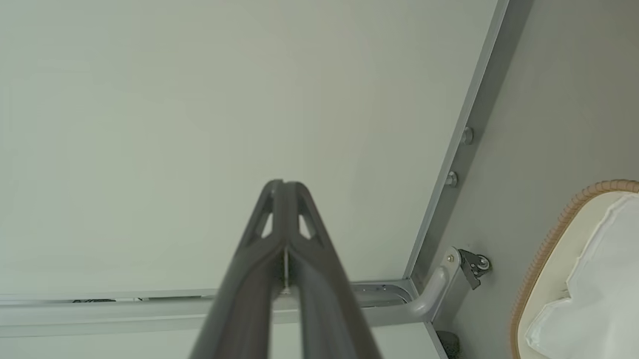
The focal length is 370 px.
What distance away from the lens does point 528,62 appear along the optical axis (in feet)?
2.13

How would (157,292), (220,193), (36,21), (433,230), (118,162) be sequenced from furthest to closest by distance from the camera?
(433,230)
(157,292)
(220,193)
(118,162)
(36,21)

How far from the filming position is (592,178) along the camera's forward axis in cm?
54.9

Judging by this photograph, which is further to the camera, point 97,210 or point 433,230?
point 433,230

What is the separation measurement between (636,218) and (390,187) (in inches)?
16.93

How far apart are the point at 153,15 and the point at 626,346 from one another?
738 mm

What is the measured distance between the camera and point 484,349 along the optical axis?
0.79 metres

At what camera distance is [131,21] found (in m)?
0.50

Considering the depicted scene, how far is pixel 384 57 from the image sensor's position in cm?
62.2

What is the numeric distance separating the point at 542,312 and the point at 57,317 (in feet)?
2.86

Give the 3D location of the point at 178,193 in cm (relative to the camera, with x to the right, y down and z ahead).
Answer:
(-27.8, 3.0, 69.3)

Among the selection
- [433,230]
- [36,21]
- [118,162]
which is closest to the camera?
[36,21]

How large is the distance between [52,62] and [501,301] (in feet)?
2.92

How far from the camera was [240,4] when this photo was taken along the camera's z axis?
53.0 cm

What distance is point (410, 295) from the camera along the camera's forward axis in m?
0.94

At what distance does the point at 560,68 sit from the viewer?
58.8 centimetres

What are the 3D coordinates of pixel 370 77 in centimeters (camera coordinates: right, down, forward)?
(8.8, -17.7, 63.8)

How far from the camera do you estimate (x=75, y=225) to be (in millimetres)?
676

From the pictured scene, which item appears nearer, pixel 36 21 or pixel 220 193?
pixel 36 21

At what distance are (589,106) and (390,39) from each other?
0.976 feet

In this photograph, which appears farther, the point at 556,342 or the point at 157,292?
the point at 157,292

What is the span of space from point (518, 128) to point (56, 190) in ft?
2.80

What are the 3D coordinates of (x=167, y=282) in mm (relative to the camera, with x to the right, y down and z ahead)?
(-353, 242, 819)
